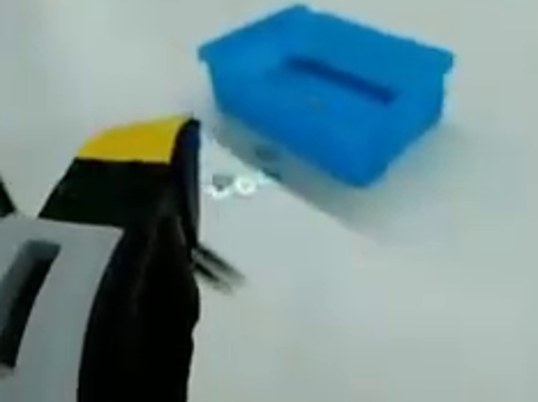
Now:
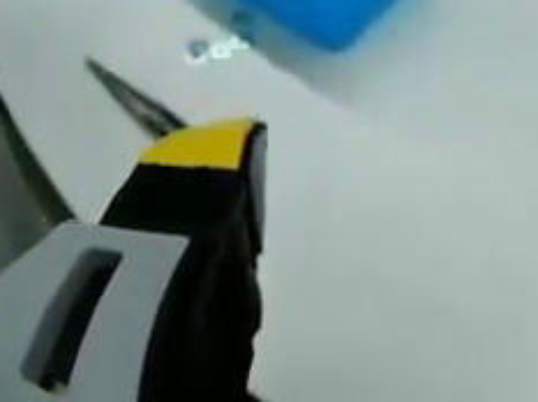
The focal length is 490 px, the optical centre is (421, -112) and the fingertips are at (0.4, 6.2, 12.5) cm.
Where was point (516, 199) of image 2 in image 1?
out of view
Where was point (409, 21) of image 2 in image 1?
[433, 158]
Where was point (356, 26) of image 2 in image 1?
[380, 163]
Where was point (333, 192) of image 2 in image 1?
[369, 326]
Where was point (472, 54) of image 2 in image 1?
[496, 184]
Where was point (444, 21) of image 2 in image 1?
[467, 157]
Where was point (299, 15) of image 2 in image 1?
[322, 151]
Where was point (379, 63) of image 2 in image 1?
[406, 199]
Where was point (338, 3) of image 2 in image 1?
[361, 140]
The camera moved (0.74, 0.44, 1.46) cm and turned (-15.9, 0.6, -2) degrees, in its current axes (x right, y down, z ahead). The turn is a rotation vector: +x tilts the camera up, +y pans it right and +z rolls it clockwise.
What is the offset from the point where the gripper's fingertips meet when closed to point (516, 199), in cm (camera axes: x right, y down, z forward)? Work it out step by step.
Match in image 1: out of view, so can't triangulate
Depth by eye ≈ 21.2 cm
Right of the camera ≈ 4.8 cm
Down from the camera ≈ 15.9 cm
From the fingertips = (right, down, depth) - fingertips = (4.8, 15.9, 21.2) - (0.4, 6.2, 12.5) = (4.4, 9.7, 8.7) cm
Would closing now pinch that exact spot? no
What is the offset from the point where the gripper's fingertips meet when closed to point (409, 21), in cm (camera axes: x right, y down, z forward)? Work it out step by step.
Match in image 1: (433, 158)
Lens distortion: too large to triangulate
Depth by eye ≈ 33.5 cm
Right of the camera ≈ -0.8 cm
Down from the camera ≈ 9.3 cm
From the fingertips = (right, down, depth) - fingertips = (-0.8, 9.3, 33.5) - (0.4, 6.2, 12.5) = (-1.2, 3.1, 21.0) cm
Would closing now pinch that exact spot? no
